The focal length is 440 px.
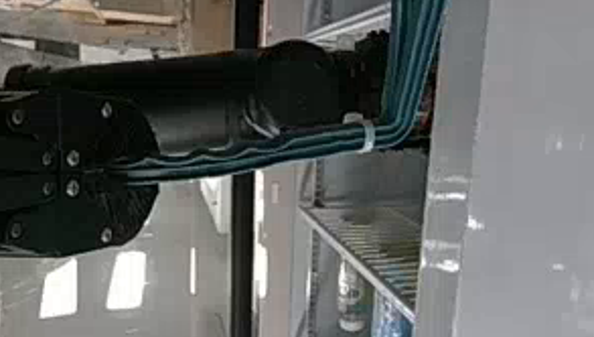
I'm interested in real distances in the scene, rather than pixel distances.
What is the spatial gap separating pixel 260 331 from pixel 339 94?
1.883ft

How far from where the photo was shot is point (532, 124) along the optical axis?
0.27m

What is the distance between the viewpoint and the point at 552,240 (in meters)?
0.28

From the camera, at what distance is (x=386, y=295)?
17.17 inches

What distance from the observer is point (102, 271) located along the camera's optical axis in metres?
0.79

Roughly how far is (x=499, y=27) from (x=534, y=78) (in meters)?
0.04

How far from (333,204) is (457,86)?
0.44m

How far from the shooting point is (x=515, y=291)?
0.28 metres

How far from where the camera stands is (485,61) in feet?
0.82

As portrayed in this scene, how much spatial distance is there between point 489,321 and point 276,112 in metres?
0.20

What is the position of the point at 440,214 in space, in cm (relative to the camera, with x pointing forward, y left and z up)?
(27.9, -9.2, -2.9)

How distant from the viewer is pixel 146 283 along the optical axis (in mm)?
808

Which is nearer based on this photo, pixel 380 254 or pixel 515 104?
pixel 515 104

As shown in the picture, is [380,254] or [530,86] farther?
[380,254]

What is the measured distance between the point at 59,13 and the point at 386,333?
0.70 m

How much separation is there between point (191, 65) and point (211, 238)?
1.859ft

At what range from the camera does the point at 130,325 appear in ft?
2.67

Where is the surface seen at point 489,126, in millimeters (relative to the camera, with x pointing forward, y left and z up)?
(257, -113, 24)

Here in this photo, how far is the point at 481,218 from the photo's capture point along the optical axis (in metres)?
0.27

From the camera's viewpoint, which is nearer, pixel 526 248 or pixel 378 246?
pixel 526 248

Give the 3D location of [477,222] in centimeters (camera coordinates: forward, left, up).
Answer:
(26.6, -11.0, -3.3)
